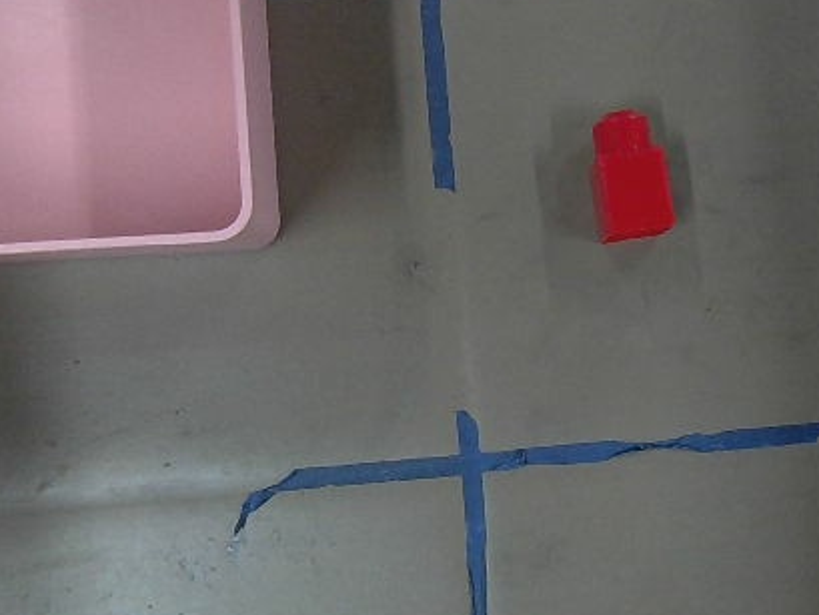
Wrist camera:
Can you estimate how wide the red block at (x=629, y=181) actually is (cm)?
roughly 3.5 centimetres
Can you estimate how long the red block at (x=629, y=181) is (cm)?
roughly 6.1 centimetres
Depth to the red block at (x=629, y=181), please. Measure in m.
roughly 0.426 metres
